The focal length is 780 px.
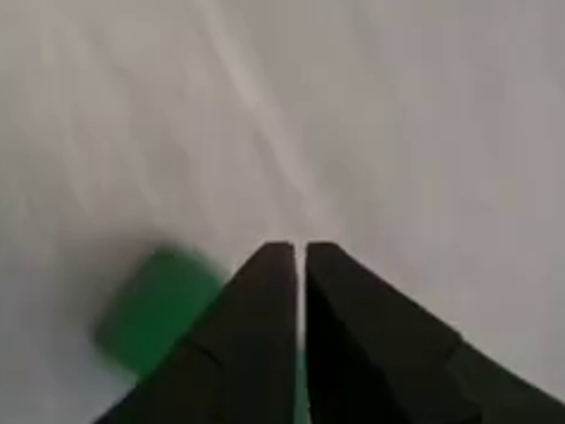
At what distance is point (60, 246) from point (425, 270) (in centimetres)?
8.1

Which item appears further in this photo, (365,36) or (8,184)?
(365,36)

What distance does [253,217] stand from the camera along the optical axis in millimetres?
164

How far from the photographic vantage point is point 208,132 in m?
0.16

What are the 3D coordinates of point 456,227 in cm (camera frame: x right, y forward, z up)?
(3.9, 18.2, -0.3)

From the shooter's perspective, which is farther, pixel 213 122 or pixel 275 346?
pixel 213 122

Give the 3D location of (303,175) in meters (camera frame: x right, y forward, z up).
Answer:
(0.004, 0.168, 0.008)

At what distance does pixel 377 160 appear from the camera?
174 millimetres

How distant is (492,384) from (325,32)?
0.377 ft

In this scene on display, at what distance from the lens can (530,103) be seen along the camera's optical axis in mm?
189

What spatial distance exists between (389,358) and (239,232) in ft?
0.30

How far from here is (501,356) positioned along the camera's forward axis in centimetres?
18.7

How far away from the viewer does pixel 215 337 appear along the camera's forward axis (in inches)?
2.93

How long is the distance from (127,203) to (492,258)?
0.283 feet

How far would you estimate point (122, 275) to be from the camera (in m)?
0.15

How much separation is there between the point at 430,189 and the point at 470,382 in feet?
0.37

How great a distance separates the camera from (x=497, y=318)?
186 millimetres

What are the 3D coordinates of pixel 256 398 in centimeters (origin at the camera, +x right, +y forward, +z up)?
(-0.2, 6.4, -1.5)

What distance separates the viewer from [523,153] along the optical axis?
18.9 cm

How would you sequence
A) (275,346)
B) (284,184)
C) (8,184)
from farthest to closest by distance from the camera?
1. (284,184)
2. (8,184)
3. (275,346)

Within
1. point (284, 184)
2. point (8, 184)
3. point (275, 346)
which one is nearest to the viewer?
point (275, 346)
